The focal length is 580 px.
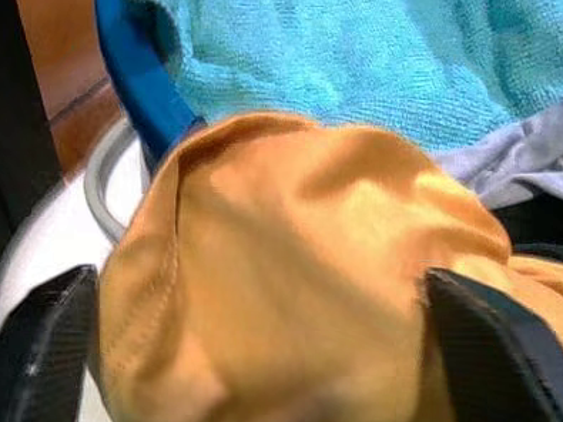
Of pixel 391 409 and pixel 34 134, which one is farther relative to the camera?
pixel 34 134

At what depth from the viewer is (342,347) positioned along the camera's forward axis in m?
0.105

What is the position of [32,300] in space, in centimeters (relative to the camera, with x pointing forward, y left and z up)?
(9.1, 4.1, -1.5)

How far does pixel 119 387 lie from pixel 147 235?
3.0cm

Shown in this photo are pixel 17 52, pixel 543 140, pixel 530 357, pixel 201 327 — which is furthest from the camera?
pixel 17 52

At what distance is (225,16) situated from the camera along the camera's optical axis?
0.235 m

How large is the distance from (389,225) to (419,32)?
0.159 m

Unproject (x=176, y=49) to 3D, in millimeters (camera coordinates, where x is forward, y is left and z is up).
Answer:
(218, 41, 62)

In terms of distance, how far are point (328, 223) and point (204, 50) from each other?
14.7 centimetres

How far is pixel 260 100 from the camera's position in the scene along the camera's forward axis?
23.3 centimetres

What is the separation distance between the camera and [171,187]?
11.7 centimetres

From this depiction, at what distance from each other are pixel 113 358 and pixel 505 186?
0.438 ft

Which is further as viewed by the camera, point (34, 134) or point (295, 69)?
point (34, 134)

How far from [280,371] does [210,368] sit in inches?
0.54

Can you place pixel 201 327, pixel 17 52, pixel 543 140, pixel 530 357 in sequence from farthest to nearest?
1. pixel 17 52
2. pixel 543 140
3. pixel 201 327
4. pixel 530 357

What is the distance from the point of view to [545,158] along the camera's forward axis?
0.198 metres

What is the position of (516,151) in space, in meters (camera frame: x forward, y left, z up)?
(0.199, -0.076, 0.019)

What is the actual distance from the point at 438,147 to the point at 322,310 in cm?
12.3

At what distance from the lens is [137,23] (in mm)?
186

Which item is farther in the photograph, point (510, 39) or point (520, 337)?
point (510, 39)

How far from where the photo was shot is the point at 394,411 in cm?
10.7

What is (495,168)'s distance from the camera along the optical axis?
0.647ft

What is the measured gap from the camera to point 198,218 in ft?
0.388
